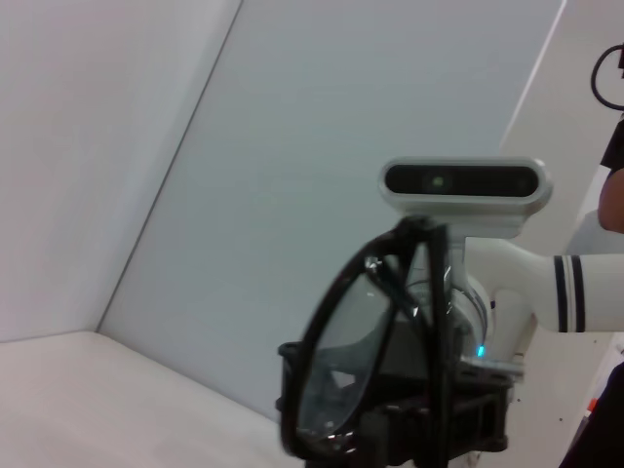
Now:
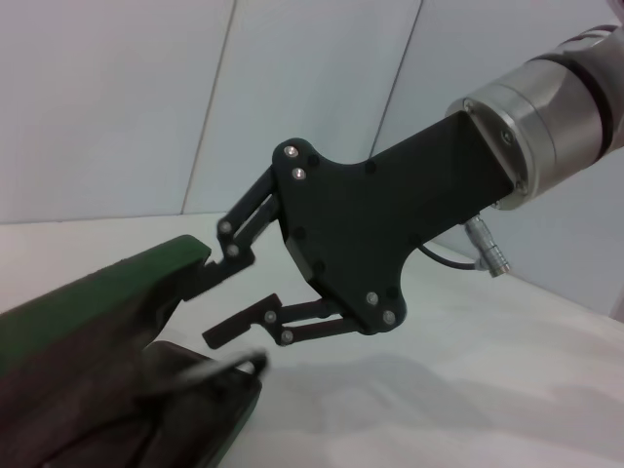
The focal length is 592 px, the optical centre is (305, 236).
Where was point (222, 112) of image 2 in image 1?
out of view
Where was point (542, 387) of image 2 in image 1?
out of view
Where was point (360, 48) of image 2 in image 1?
[115, 162]
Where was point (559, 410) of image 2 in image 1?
out of view
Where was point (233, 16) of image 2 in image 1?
out of view
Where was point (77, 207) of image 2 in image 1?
out of view
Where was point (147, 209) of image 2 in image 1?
out of view
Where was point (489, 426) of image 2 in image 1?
out of view
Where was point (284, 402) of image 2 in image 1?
out of view
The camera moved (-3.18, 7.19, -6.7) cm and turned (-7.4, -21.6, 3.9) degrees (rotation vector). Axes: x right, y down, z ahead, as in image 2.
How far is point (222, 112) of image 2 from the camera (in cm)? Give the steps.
Same point in image 1: out of view, so can't triangulate
Depth by eye: about 58.5 cm
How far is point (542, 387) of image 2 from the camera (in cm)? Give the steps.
Same point in image 1: out of view, so can't triangulate
Depth by eye: about 47.4 cm
